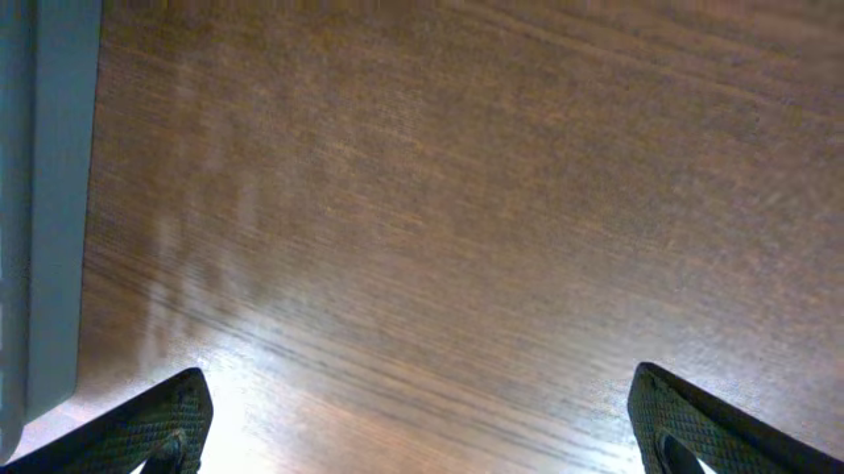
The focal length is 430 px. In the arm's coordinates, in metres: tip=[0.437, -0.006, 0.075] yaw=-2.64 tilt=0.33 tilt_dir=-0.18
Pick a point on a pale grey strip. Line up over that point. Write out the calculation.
Pale grey strip: pixel (38, 198)
Where the gripper would land: (474, 274)
Gap right in the picture ≈ -0.185 m
Gap up in the picture ≈ 0.026 m
Picture right, in the arm's axes = (cos(yaw), sin(yaw)) = (cos(-2.64), sin(-2.64)) = (-0.877, -0.481)
Picture up, in the arm's axes = (-sin(yaw), cos(yaw)) = (0.481, -0.877)
Move = gap right * picture right + gap up * picture up = -0.185 * (-0.877, -0.481) + 0.026 * (0.481, -0.877) = (0.175, 0.066) m
New position = tip + move = (0.437, -0.006) + (0.175, 0.066) = (0.612, 0.060) m
Length of the move = sqrt(0.175^2 + 0.066^2) = 0.187 m
Already lined up (within 0.02 m)? 0.187 >= 0.02, so no
